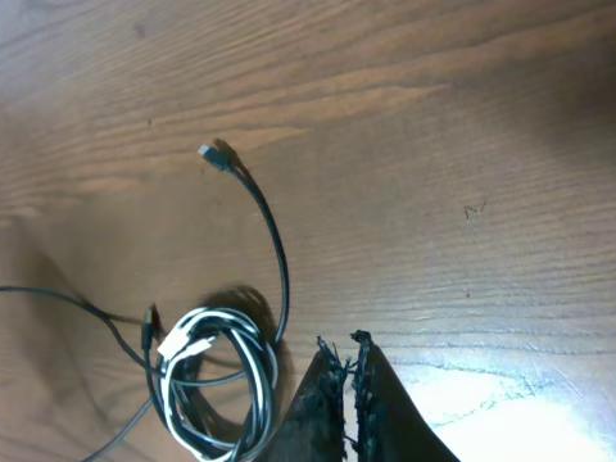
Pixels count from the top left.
The surface at (x=263, y=93) nearer to the lens than the surface at (x=1, y=39)? -> yep
The surface at (x=159, y=293) nearer to the lens than the surface at (x=584, y=195)? -> nope
The surface at (x=53, y=247) nearer to the lens than the surface at (x=194, y=253)? -> nope
Work out how far the surface at (x=100, y=39) is from the camera's viewpoint. -> I'd estimate 428 millimetres.
How far is the surface at (x=100, y=39) located from the surface at (x=159, y=293)? -> Close to 264 millimetres.
what's the real distance the surface at (x=1, y=39) to the surface at (x=194, y=253) -> approx 410 millimetres
